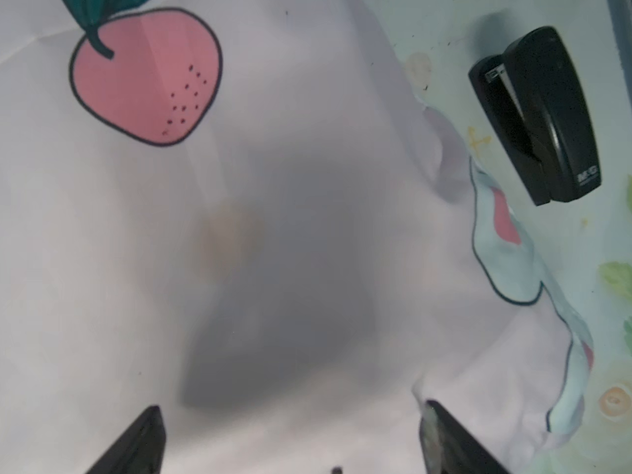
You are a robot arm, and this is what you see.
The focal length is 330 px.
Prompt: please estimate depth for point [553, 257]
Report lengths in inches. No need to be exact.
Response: Approximately 11 inches

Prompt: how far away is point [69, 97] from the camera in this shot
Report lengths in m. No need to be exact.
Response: Approximately 0.10 metres

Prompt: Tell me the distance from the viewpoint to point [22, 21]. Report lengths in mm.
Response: Approximately 94 millimetres

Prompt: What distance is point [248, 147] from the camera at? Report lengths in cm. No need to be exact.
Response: Approximately 12 centimetres

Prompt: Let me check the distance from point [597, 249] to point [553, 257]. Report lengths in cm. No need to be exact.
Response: Approximately 3 centimetres

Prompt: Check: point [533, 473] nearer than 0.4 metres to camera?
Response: Yes

